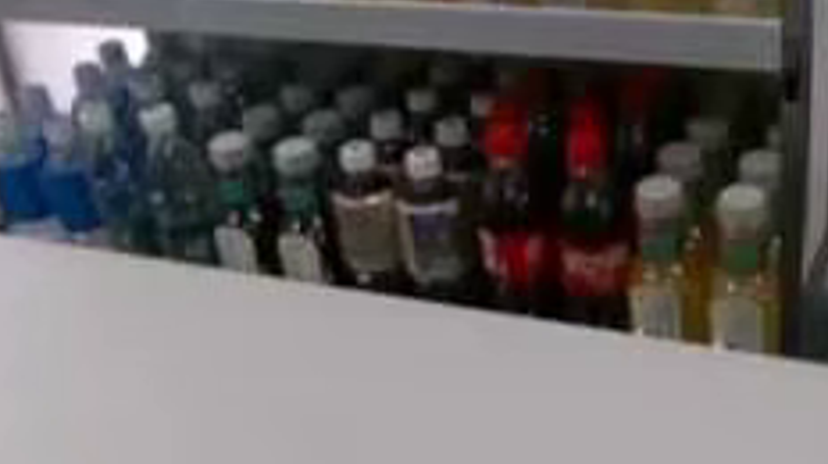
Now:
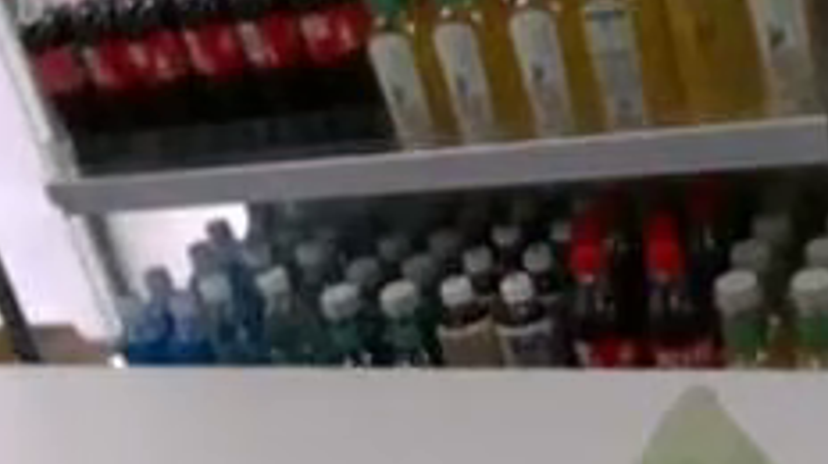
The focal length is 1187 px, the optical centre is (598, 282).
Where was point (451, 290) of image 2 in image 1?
[352, 155]
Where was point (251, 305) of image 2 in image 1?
[133, 141]
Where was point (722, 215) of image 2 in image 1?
[656, 109]
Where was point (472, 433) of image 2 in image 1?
[293, 376]
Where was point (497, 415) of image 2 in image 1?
[328, 357]
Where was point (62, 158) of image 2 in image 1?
out of view
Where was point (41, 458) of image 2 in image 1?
out of view
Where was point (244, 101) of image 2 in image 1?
out of view
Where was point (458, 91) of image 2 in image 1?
out of view
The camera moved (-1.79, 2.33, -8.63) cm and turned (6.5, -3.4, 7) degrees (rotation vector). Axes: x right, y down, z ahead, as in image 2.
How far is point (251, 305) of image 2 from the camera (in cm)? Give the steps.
In image 1: (133, 141)
Lens distortion: small
Without the rotation = (133, 141) rotated by (-6.5, 3.4, -7) degrees = (209, 329)
Disparity in x = 209 − 251 = -42 px
Pixels from centre = 209 − 598 = -389 px
Depth = (focal length × move right − pixels from centre × move ahead) / disparity = (1187 × (-1.79) − (-389) × (-8.63)) / (-42) = (-2124.73 − 3357.07) / (-42) = -5481.8 / (-42) = 130.5 cm
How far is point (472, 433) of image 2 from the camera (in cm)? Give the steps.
In image 1: (293, 376)
Lens distortion: small
Without the rotation = (293, 376) rotated by (-6.5, 3.4, -7) degrees = (384, 544)
Disparity in y = 544 − 433 = 111 px
Pixels from centre = 544 − 282 = 262 px
Depth = (focal length × move down − pixels from centre × move ahead) / disparity = (1187 × 2.33 − 262 × (-8.63)) / 111 = (2765.71 − (-2261.06)) / 111 = 5026.77 / 111 = 45.3 cm
